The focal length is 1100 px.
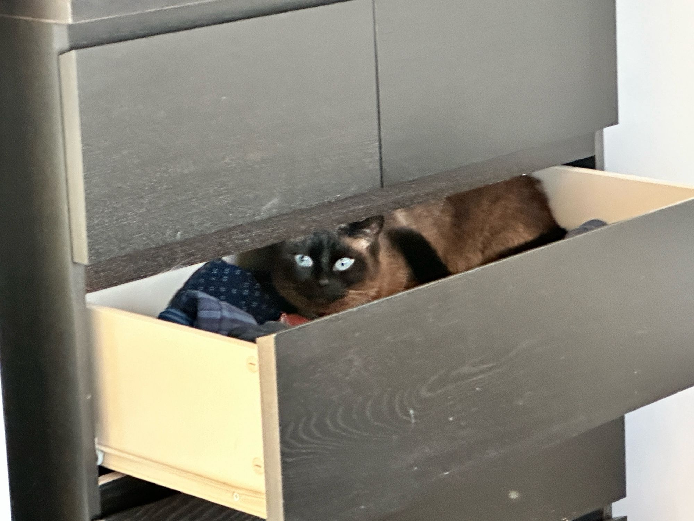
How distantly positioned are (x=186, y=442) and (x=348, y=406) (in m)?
0.20

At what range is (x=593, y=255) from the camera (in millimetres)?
1442

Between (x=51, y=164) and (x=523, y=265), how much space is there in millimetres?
577

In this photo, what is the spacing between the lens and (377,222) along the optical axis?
188cm

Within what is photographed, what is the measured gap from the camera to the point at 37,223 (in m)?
1.31

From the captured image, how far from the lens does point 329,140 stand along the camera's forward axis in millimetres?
1459

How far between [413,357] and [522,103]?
1.99ft

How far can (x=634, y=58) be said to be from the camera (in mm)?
2029

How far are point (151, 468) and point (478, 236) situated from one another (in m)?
0.90

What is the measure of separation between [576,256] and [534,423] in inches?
8.8

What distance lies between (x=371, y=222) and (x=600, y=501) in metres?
0.72

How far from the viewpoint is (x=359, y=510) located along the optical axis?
1.25 m

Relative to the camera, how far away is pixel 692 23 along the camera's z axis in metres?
1.92

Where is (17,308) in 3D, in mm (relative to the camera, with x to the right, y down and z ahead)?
(-415, 61, 1383)

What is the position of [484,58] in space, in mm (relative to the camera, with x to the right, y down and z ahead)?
(206, -302, 1640)

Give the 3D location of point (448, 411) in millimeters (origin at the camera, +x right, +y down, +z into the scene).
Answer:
(122, 181, 1315)

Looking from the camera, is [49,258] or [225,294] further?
[225,294]

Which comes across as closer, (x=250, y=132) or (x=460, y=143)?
(x=250, y=132)

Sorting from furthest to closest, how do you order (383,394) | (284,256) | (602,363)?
(284,256) > (602,363) > (383,394)

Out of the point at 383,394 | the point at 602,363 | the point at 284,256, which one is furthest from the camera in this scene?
the point at 284,256

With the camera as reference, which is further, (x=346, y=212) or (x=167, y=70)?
(x=346, y=212)

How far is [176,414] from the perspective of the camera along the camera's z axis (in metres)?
1.28

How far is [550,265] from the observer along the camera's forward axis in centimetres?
139
